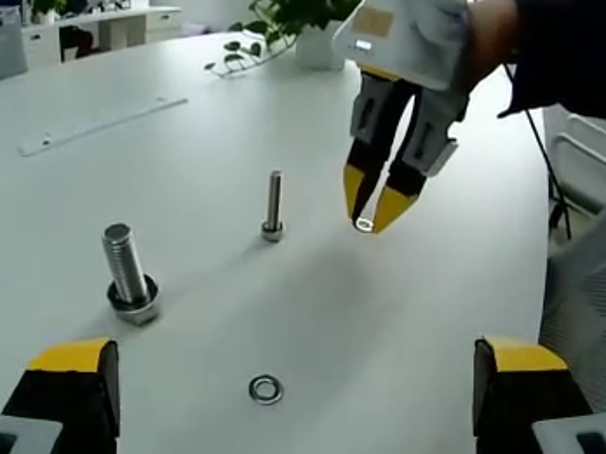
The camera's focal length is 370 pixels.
**What's the z-distance of the spot at (x=187, y=319) from the camera?
[a] 78.6 centimeters [b] 145.5 centimeters [c] 42.4 centimeters [d] 22.9 centimeters**
d

**What's the z-distance of the spot at (x=183, y=317) from the camera?
[a] 59.2 centimeters [b] 14.3 centimeters [c] 36.9 centimeters [d] 23.0 centimeters**
d

**What's the z-distance of the spot at (x=439, y=418) from the camera?
[a] 18.5 centimeters [b] 46.3 centimeters [c] 11.7 centimeters [d] 29.3 centimeters**
a

**What's the z-distance of the spot at (x=307, y=7) from the camera?
[a] 74.6 centimeters [b] 10.7 centimeters [c] 39.0 centimeters [d] 20.4 centimeters**
a

